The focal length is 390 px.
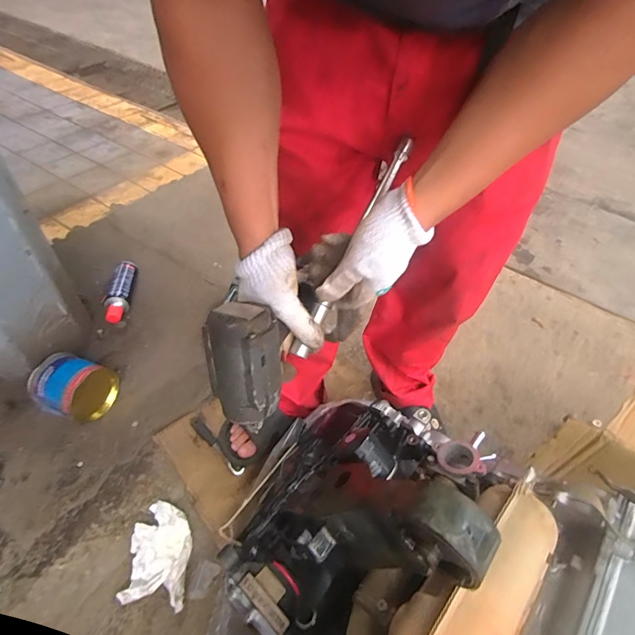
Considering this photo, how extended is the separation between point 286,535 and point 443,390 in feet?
1.920

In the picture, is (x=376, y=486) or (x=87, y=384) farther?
(x=87, y=384)

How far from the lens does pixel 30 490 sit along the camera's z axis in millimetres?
737

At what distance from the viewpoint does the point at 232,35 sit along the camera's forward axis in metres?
0.313

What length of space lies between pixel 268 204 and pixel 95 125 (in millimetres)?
1753

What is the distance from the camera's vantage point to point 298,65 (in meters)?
0.456

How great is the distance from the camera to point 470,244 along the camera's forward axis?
1.808 ft

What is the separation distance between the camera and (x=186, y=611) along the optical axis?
66.2 centimetres

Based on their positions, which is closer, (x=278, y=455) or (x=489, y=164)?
(x=489, y=164)

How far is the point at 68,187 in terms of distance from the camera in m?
1.419

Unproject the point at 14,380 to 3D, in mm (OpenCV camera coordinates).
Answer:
(-660, 138, 857)

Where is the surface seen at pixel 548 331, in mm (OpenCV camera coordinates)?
(673, 41, 1149)

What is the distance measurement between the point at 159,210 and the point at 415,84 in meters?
1.145

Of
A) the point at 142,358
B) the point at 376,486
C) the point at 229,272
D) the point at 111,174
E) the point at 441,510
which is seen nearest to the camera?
the point at 441,510

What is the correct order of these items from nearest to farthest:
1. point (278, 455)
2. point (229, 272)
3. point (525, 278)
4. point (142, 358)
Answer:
point (278, 455) < point (142, 358) < point (229, 272) < point (525, 278)

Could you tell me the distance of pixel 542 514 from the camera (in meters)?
0.432

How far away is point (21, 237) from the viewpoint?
2.333 ft

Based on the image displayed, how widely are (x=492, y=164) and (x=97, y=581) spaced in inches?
33.81

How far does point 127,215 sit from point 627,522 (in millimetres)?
1466

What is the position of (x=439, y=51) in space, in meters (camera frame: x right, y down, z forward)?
(0.127, -0.277, 0.410)

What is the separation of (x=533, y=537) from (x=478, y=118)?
419 millimetres

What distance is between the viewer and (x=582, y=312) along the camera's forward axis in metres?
1.207

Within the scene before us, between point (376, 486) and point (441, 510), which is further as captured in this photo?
point (376, 486)
